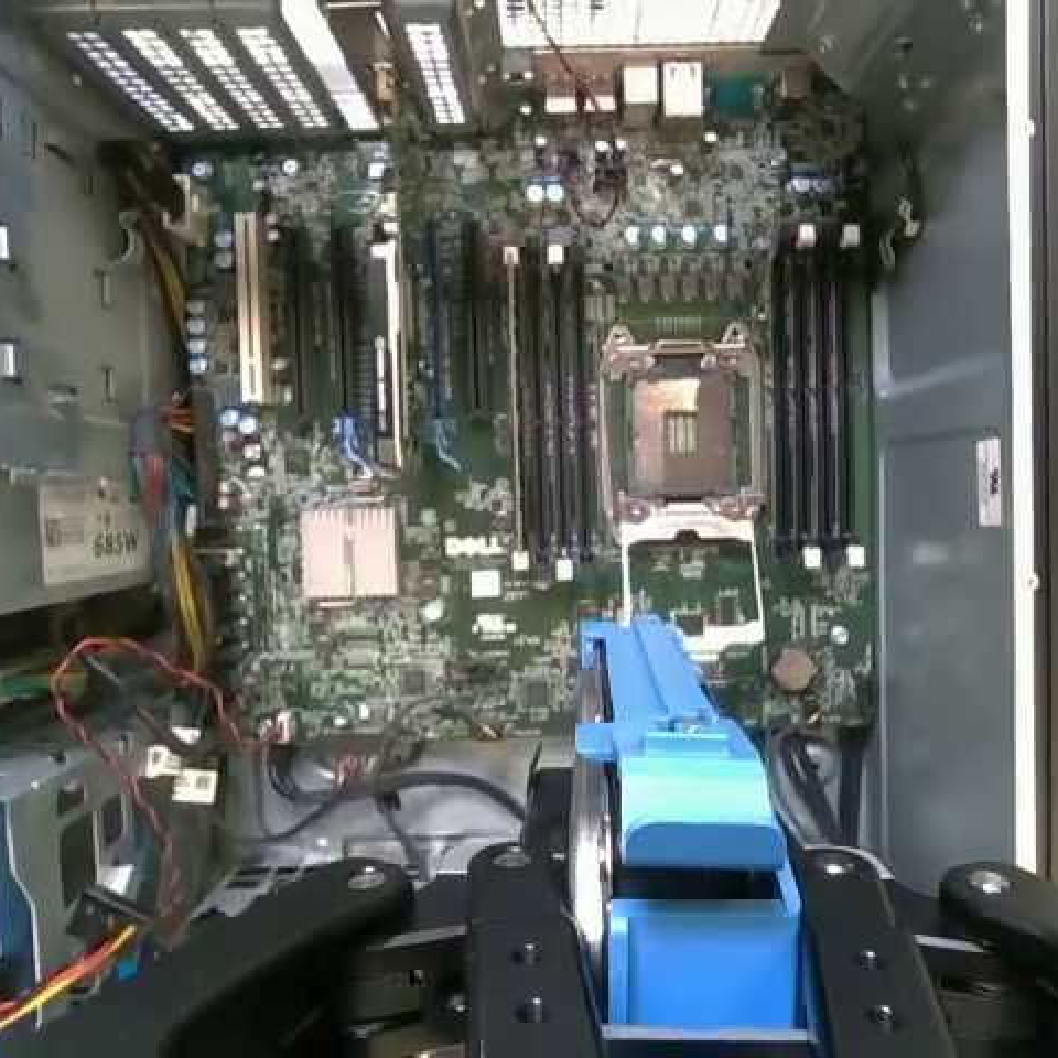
<question>Find the true width of the motherboard. Roughly is fine.</question>
<answer>32 cm</answer>
